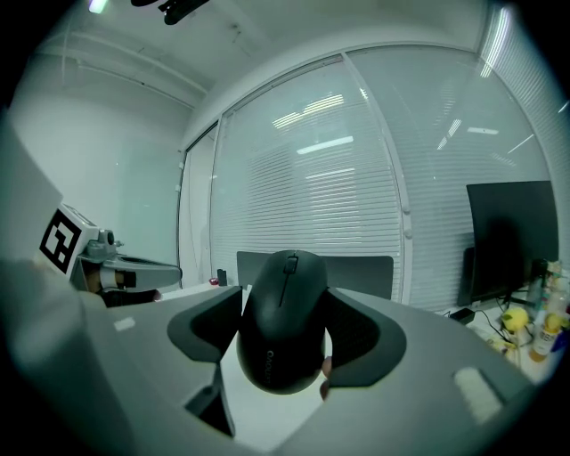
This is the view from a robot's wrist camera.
Seen from the camera, of the point at (199, 192) and the mouse at (284, 325) the further one is the point at (199, 192).
Measured point to point, the mouse at (284, 325) and the point at (214, 286) are 939 millimetres apart.
In camera coordinates, the point at (283, 173) has a depth of 689 millimetres.
The estimated distance from the point at (381, 275) to the point at (199, 192) is 2217 millimetres.
Between the point at (176, 135) and the point at (214, 286), the object deeper in the scene is the point at (176, 135).
